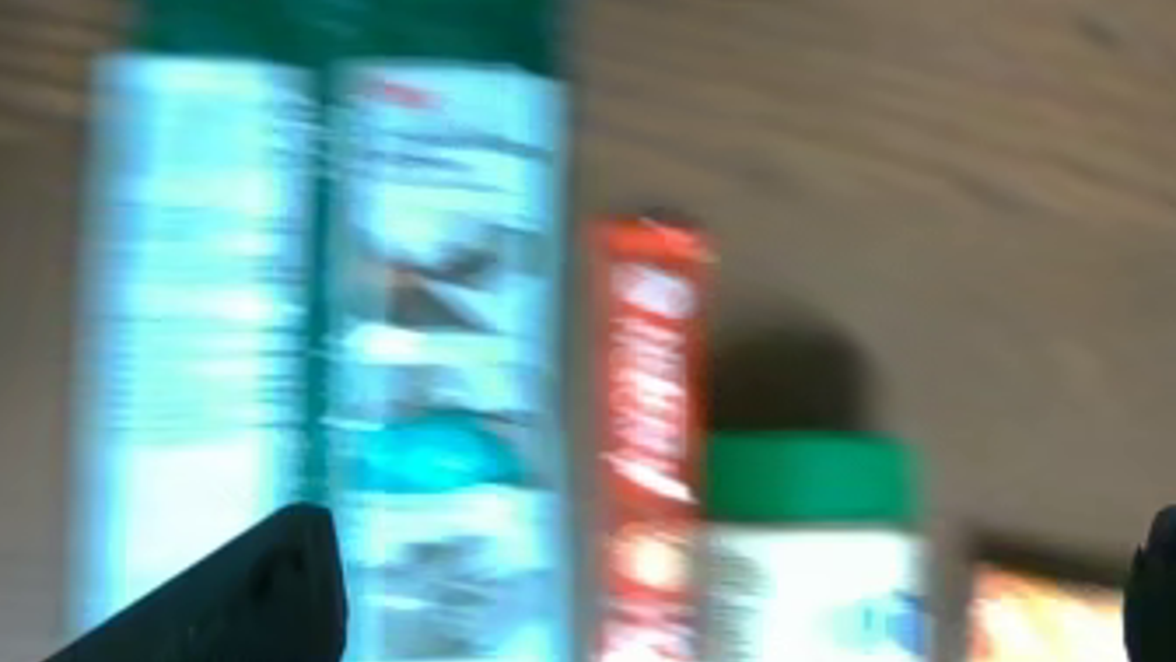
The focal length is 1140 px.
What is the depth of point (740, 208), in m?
0.393
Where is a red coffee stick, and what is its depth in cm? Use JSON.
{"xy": [645, 246], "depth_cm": 37.5}
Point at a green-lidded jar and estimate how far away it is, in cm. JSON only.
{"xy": [810, 656], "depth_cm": 30.2}
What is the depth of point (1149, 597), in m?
0.092
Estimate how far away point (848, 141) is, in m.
0.408
